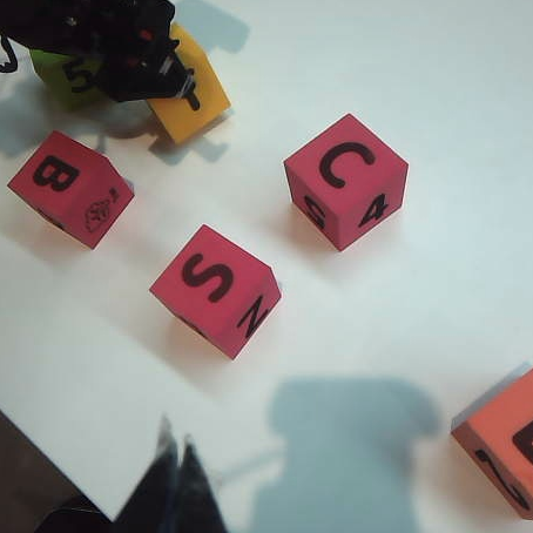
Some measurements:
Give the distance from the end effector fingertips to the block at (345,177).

approx. 24 centimetres

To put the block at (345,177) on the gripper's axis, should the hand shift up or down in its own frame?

down

